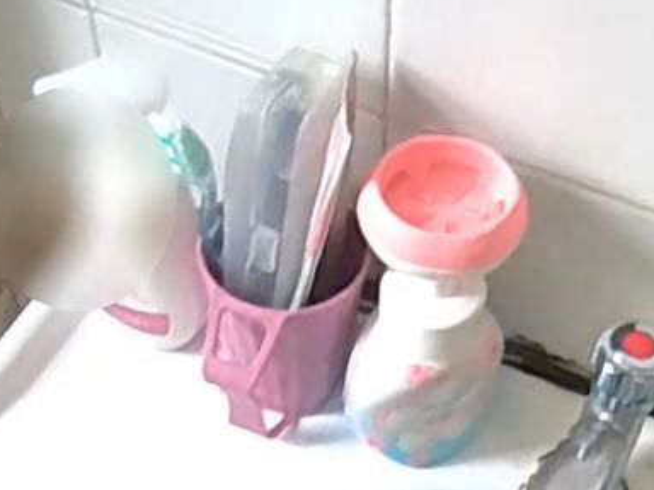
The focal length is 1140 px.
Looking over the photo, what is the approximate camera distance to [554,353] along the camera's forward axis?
570mm

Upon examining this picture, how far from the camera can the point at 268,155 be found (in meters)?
0.462

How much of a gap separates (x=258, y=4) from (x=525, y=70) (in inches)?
5.28

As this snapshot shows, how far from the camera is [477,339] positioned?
50.4 centimetres

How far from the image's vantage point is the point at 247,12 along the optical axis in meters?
0.531

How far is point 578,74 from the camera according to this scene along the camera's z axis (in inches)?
17.64

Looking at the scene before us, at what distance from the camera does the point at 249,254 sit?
1.652 feet

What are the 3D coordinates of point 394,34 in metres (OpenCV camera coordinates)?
(0.028, -0.086, 0.470)

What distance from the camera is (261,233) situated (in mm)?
494

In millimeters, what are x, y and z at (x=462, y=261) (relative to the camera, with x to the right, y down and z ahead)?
(52, 6, 436)

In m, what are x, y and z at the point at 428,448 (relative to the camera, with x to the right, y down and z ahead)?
(0.049, 0.098, 0.542)

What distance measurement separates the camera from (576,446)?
459 mm

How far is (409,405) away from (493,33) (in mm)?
174

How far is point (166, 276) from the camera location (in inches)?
21.96
